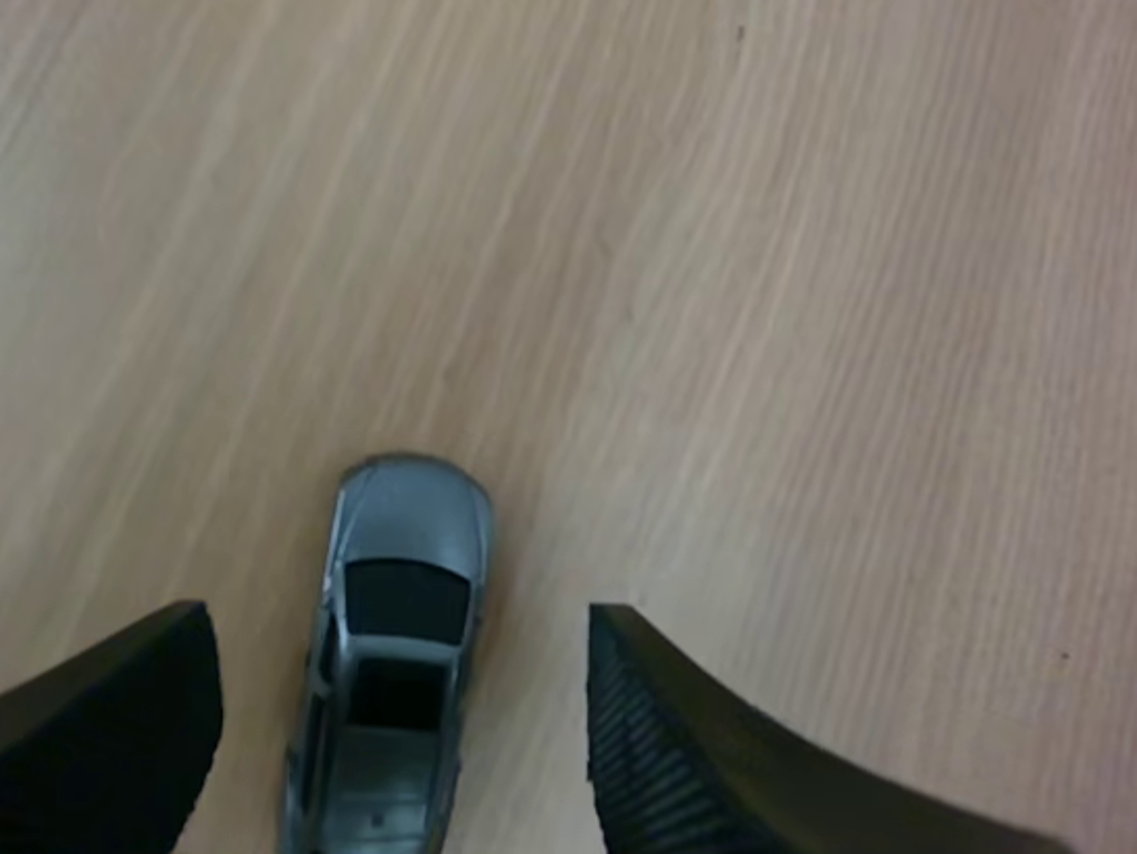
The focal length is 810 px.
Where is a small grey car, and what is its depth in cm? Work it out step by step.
Pixel: (390, 688)
Endpoints: (307, 662), (465, 685)
Size in the image = sqrt((465 - 307)^2 + (685 - 662)^2) = 160 px
Physical size ≈ 2.4 cm
Distance = focal length * physical size / size in the image = 810 * 2.4 / 160 = 12.2 cm
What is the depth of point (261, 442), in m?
0.14
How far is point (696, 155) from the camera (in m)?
0.16
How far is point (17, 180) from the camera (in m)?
0.14
